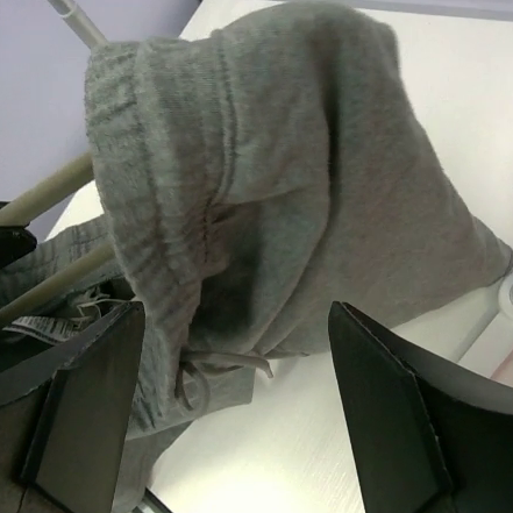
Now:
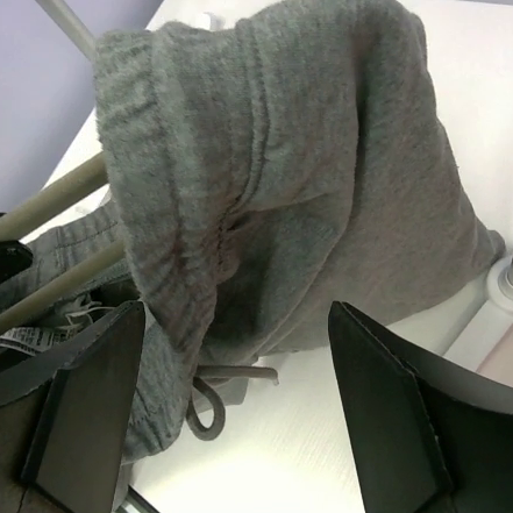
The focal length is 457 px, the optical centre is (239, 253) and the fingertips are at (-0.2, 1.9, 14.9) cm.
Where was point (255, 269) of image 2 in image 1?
[249, 265]
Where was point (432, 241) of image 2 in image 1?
[425, 241]
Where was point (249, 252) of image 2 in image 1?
[243, 248]
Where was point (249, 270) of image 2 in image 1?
[243, 266]
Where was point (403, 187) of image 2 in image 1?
[383, 186]
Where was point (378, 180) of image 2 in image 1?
[356, 178]
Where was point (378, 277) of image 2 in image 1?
[375, 276]
